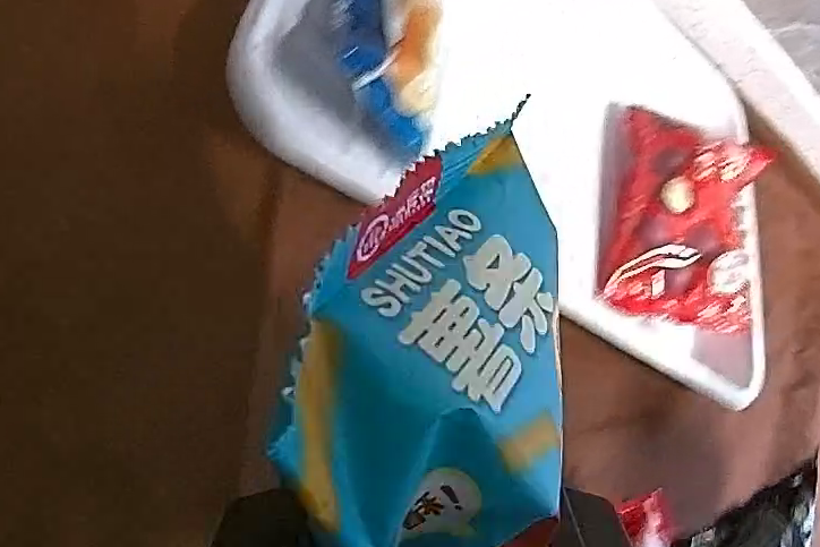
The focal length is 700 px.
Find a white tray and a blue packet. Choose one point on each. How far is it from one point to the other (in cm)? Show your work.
White tray: pixel (544, 18), depth ≈ 31.7 cm
Blue packet: pixel (418, 417), depth ≈ 7.8 cm
Gap across the image ≈ 14.7 cm
Depth gap = 31.7 - 7.8 = 23.9 cm
Distance = sqrt(gap across the image^2 + depth gap^2) = sqrt(14.7^2 + 23.9^2) = 28.1 cm
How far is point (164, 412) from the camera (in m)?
0.165
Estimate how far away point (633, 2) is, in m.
0.334
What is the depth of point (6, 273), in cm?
14.8
